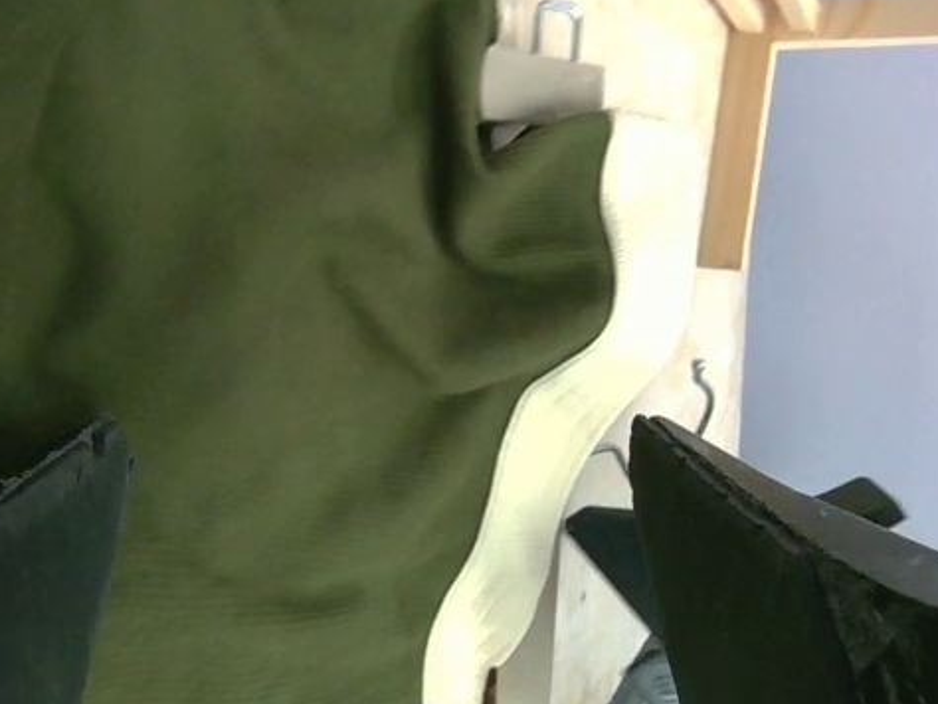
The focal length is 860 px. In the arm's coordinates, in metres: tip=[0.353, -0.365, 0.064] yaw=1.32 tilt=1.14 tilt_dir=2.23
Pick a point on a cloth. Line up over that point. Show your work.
Cloth: at (169, 218)
Spot straight below the gripper: (214, 413)
Error right in the picture ≈ -0.013 m
Error up in the picture ≈ 0.039 m
Picture right, in the arm's axes = (cos(yaw), sin(yaw)) = (cos(1.32), sin(1.32)) = (0.248, 0.969)
Picture up, in the arm's axes = (-sin(yaw), cos(yaw)) = (-0.969, 0.248)
Move = error right × picture right + error up × picture up = -0.013 × (0.248, 0.969) + 0.039 × (-0.969, 0.248) = (-0.041, -0.003) m
Goal = tip + move = (0.353, -0.365) + (-0.041, -0.003) = (0.312, -0.368) m
Length of the move = √((-0.041)² + (-0.003)²) = 0.041 m
Lined up already (within 0.02 m)? 0.041 ≥ 0.02, so no
